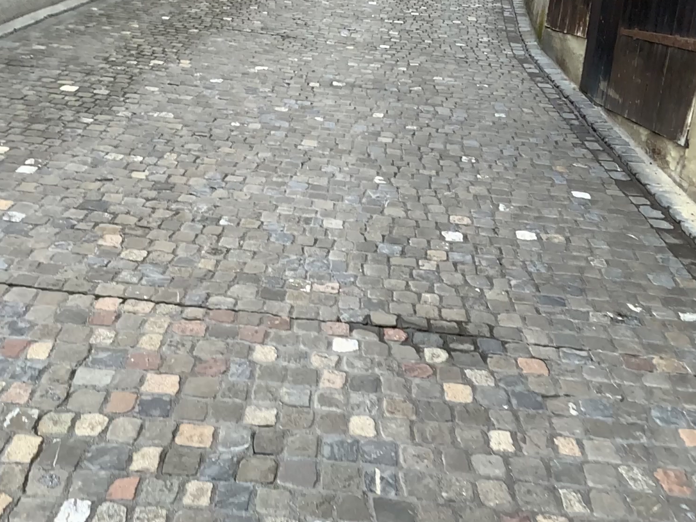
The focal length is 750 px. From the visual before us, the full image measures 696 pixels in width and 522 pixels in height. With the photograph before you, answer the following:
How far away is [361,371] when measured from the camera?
2.41m

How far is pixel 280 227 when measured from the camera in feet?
10.8

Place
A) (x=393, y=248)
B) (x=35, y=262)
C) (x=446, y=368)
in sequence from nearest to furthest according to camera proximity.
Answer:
(x=446, y=368)
(x=35, y=262)
(x=393, y=248)

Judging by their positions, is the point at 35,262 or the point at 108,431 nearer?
the point at 108,431

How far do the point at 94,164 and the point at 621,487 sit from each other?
278 centimetres

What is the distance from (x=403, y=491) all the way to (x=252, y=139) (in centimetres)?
272

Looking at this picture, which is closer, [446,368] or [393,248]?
[446,368]

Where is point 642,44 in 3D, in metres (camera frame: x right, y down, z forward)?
(1.79, -1.32, 4.62)

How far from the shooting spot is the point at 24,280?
2.66 m

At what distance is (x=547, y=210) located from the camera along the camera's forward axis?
3803mm

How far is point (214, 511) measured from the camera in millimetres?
1835

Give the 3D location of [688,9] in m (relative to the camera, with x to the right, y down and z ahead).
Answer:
(1.85, -1.37, 4.13)

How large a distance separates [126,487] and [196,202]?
177 cm

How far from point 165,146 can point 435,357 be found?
7.13ft

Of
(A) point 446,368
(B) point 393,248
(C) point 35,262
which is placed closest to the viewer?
(A) point 446,368

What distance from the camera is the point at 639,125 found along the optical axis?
15.1 feet

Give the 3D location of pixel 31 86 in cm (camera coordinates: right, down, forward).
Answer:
(-209, -115, 480)

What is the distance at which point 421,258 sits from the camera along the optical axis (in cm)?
317

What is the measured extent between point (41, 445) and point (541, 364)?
1.58m

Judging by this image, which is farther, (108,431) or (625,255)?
(625,255)

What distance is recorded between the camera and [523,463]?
6.95ft

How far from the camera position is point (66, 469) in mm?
1891

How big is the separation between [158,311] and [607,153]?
320 cm
